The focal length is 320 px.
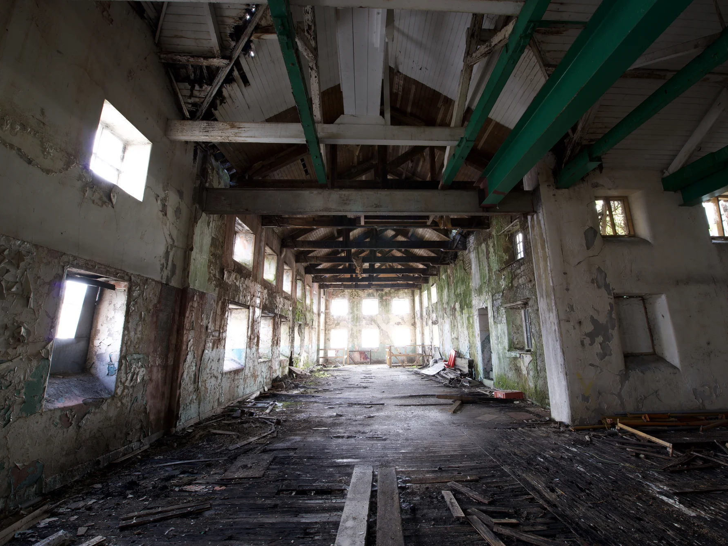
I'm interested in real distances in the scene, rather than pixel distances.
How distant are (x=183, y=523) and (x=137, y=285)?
8.66 ft

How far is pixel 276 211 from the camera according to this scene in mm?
5503

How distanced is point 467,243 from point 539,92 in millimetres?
7451

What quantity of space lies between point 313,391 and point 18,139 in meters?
7.62

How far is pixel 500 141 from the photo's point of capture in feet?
19.8

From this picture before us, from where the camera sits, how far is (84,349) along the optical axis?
12.4 ft

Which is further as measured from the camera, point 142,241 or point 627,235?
point 627,235

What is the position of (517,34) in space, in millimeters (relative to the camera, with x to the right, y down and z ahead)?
(1383, -2127, 2799)

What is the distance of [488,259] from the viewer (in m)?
8.71

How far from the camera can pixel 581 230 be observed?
504 centimetres

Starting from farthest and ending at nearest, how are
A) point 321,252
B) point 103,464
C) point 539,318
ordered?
point 321,252, point 539,318, point 103,464

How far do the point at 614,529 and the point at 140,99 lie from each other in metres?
6.08

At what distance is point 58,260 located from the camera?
2931 mm

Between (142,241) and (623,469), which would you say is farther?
(142,241)

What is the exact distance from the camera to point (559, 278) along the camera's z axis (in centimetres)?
486

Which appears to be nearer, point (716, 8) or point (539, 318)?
point (716, 8)

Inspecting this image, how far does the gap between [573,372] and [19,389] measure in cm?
613

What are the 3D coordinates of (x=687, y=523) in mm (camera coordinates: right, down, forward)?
(2256, 1742, 2124)

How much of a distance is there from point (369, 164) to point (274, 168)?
2.26 m

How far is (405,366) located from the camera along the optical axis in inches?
672

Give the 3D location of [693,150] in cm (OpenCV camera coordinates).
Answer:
(540, -201, 499)

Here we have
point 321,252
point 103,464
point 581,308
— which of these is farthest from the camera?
point 321,252

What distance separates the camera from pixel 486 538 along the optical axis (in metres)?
2.06
